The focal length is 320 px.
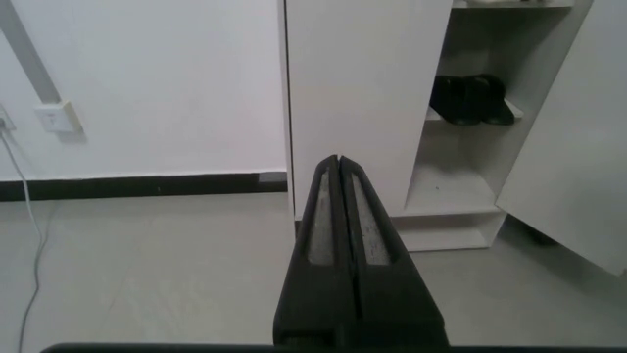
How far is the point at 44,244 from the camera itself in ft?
2.658

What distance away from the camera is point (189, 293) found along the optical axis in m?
0.703

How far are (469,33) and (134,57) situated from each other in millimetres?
752

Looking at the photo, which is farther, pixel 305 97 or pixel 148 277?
pixel 148 277

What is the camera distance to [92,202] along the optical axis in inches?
35.94

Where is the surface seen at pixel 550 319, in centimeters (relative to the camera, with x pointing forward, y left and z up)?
(67.5, -50.0, -29.4)

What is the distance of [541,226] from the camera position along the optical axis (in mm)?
647

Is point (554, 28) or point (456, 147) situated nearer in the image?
point (554, 28)

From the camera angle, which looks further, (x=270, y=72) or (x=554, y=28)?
(x=270, y=72)

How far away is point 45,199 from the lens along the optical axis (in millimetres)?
911

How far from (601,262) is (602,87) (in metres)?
0.313

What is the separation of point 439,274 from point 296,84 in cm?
55.5

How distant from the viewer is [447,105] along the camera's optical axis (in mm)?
640

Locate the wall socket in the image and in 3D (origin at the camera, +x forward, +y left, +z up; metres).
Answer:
(59, 117), at (0.755, 0.597, 0.147)

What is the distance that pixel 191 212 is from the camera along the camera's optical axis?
88.3 cm

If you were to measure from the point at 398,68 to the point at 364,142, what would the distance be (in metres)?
0.137

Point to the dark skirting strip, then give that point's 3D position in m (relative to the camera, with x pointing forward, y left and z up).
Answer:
(147, 184), at (0.898, 0.461, -0.014)

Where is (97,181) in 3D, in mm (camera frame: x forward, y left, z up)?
(884, 593, -6)

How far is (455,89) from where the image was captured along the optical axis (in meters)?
0.680
